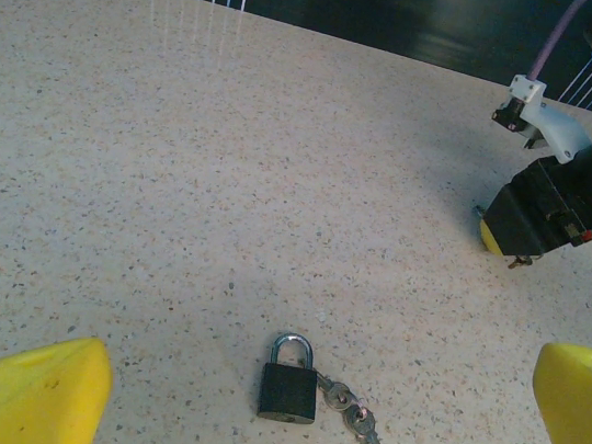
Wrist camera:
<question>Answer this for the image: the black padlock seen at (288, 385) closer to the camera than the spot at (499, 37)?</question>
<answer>yep</answer>
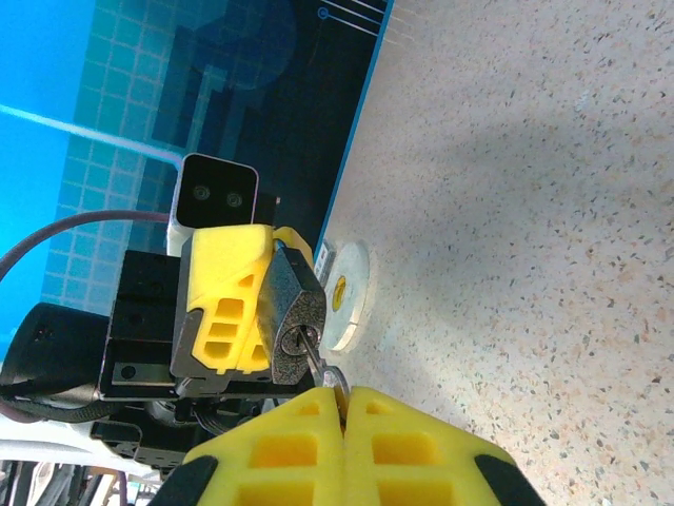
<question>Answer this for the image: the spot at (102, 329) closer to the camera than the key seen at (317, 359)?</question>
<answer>nope</answer>
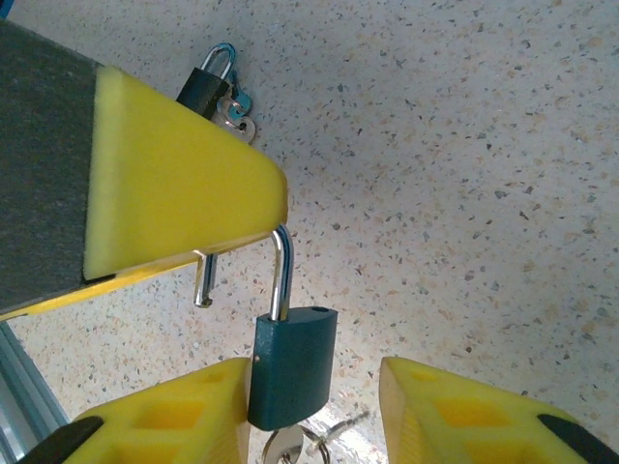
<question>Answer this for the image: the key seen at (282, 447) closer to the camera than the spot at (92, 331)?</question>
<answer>yep</answer>
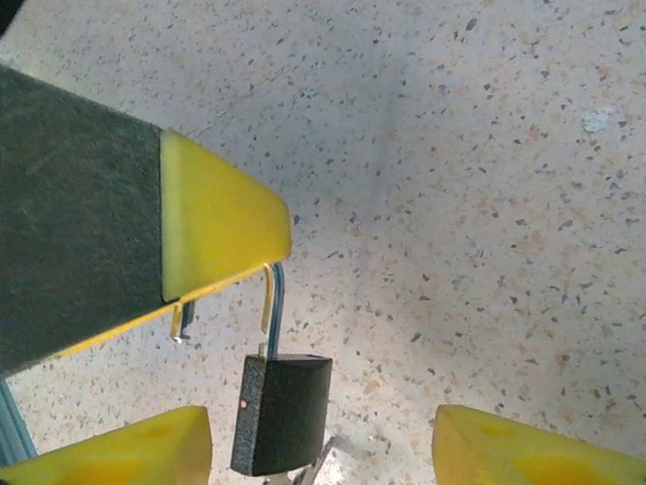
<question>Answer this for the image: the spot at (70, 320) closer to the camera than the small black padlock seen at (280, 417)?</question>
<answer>yep</answer>
